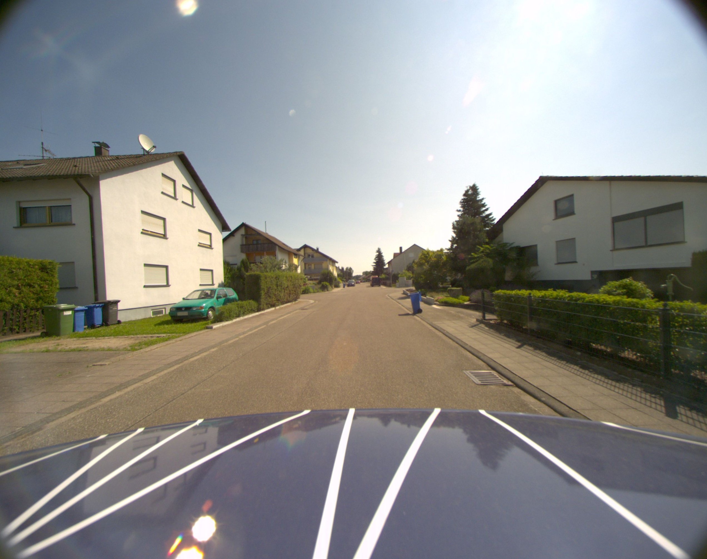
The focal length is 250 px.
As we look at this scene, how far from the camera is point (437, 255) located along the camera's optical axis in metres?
20.3

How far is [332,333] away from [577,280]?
15.0 m

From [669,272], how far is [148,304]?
24755 mm

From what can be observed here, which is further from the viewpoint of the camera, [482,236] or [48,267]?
[482,236]

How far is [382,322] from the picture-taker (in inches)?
379

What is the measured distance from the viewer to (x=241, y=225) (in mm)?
38284

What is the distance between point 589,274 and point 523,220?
583 centimetres

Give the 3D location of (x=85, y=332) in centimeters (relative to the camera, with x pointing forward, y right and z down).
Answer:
(983, -1052, 208)

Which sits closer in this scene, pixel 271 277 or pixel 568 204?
pixel 271 277

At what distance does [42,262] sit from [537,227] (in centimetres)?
2683

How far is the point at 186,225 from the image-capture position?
55.3ft

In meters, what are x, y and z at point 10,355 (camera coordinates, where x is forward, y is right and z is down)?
(6.76, -9.26, 2.06)

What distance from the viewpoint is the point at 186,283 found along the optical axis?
16.5 meters

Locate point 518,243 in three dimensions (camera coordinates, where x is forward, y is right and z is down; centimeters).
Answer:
(1853, 1203, -256)

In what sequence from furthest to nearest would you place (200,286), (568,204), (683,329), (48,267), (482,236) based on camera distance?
(482,236)
(200,286)
(568,204)
(48,267)
(683,329)

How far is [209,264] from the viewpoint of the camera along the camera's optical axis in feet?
62.8

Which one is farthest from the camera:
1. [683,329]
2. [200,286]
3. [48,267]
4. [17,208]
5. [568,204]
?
[200,286]

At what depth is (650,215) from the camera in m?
11.2

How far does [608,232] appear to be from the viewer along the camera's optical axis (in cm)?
1281

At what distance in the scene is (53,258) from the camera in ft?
36.6

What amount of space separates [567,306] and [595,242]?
12.3 metres

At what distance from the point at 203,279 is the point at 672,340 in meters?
21.4

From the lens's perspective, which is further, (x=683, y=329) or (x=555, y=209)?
(x=555, y=209)
